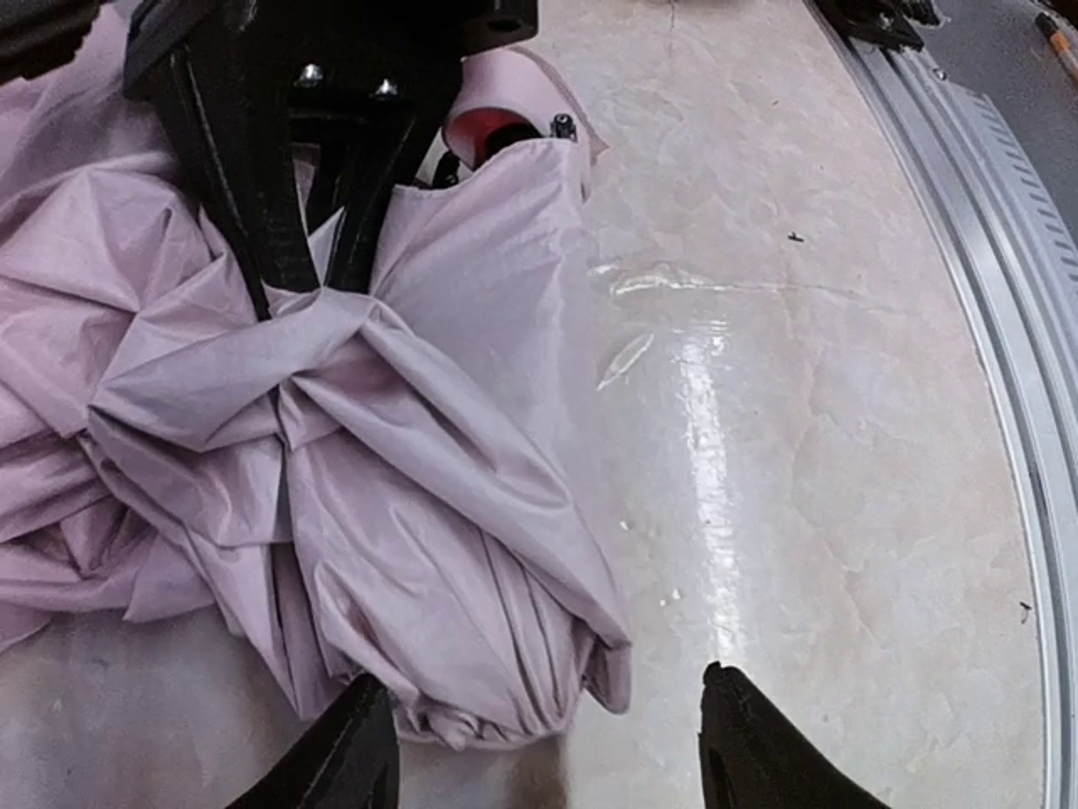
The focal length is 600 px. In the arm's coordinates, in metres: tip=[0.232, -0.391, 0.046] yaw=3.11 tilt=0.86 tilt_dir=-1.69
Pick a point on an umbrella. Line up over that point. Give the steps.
Umbrella: pixel (423, 474)
Where the gripper would land: (545, 697)
Gap right in the image ≈ -0.021 m
Gap up in the image ≈ 0.038 m
Image right, in the arm's axes = (cos(yaw), sin(yaw)) = (cos(3.11), sin(3.11)) = (-1.000, 0.032)
Image up, in the arm's axes = (-sin(yaw), cos(yaw)) = (-0.032, -1.000)
Move = gap right × image right + gap up × image up = -0.021 × (-1.000, 0.032) + 0.038 × (-0.032, -1.000) = (0.020, -0.039) m
Goal = tip + move = (0.232, -0.391) + (0.020, -0.039) = (0.252, -0.430) m
Length of the move = √(0.020² + (-0.039)²) = 0.044 m
Lined up before the move (within 0.02 m)? 0.044 ≥ 0.02, so no
